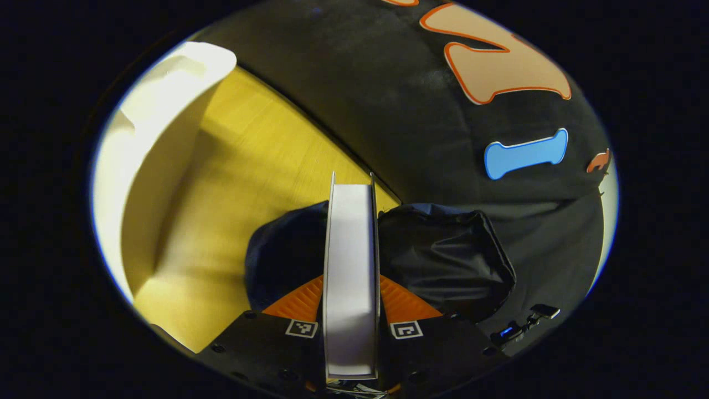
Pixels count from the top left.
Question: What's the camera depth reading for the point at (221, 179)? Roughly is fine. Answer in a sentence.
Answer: I'd estimate 20 cm.

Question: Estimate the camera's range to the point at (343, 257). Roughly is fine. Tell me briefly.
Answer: Approximately 11 cm.

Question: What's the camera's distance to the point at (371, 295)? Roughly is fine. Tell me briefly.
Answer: Somewhere near 9 cm.

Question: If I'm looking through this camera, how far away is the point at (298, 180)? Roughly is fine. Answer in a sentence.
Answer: It's roughly 32 cm from the lens.

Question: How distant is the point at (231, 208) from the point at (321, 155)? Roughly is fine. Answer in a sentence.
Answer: I'd say 23 cm.

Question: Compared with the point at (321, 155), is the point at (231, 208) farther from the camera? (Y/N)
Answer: N

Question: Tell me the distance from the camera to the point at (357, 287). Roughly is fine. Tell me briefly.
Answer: Around 10 cm.

